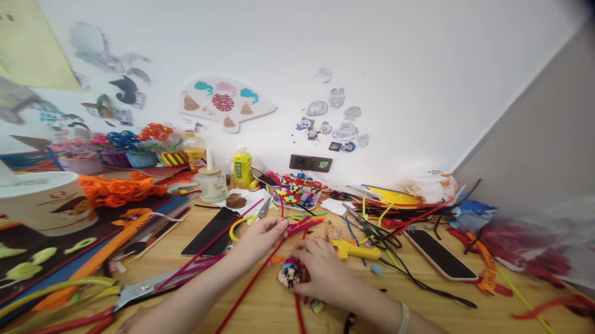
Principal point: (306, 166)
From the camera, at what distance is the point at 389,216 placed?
48.5cm

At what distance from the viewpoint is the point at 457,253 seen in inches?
15.06

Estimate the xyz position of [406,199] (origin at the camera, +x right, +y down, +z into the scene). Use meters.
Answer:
(0.419, 0.186, 0.621)

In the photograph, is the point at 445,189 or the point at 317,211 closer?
the point at 317,211

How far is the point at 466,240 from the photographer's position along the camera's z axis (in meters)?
0.425

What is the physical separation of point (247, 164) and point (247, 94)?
30.1 cm

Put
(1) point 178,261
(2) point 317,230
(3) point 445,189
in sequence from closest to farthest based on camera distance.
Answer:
1. (1) point 178,261
2. (2) point 317,230
3. (3) point 445,189

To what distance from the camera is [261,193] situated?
507mm

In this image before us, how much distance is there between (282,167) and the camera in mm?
626

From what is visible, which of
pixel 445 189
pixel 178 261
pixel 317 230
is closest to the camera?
pixel 178 261

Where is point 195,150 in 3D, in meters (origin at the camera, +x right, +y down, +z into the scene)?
(-0.417, -0.079, 0.560)

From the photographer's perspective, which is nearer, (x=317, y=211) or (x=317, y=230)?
(x=317, y=230)

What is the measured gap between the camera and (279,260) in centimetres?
30.3

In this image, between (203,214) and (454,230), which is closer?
(203,214)

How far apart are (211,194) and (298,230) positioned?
0.288 m

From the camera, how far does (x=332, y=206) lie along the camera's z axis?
1.644 ft

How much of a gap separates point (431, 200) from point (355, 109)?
0.519 m

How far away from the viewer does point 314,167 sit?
2.015ft

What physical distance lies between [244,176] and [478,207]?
0.786 meters

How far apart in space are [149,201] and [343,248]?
0.514 meters

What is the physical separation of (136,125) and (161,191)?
0.378m

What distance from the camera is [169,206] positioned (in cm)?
39.9

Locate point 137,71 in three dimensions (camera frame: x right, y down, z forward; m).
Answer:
(-0.498, -0.371, 0.438)
